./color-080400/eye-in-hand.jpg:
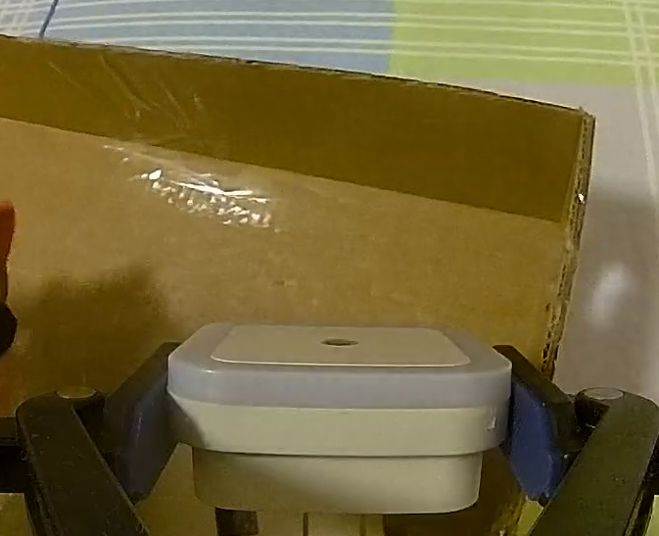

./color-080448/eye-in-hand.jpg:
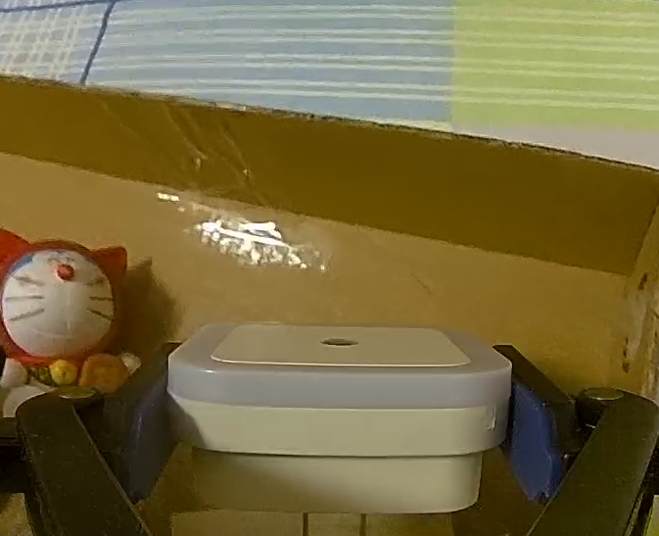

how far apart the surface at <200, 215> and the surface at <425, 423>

Roughly 178 millimeters.

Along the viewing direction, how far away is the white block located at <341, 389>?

Roughly 110 millimeters.

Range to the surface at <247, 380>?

Roughly 110 millimeters.

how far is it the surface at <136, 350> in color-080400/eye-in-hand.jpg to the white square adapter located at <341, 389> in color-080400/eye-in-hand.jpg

Roughly 152 millimeters.

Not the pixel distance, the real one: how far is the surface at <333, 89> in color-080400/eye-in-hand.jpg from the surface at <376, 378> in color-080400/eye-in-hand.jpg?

Roughly 117 millimeters.

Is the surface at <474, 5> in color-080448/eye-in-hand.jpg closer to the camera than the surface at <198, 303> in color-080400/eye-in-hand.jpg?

No.

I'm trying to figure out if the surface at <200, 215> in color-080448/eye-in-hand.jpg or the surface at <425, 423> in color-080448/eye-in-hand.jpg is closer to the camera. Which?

The surface at <425, 423> in color-080448/eye-in-hand.jpg.

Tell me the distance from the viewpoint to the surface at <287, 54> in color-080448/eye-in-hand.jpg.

Roughly 303 millimeters.

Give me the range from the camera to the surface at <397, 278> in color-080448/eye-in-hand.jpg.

Roughly 247 millimeters.

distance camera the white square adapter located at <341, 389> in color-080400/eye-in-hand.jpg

Roughly 110 millimeters.

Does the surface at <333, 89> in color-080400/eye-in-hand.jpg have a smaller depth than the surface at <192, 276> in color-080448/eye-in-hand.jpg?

Yes.

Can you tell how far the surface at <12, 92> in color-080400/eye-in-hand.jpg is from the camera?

Roughly 271 millimeters.

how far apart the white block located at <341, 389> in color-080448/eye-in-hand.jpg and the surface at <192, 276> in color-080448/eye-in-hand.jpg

Roughly 161 millimeters.

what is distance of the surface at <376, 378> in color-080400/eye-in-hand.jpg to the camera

Roughly 110 millimeters.

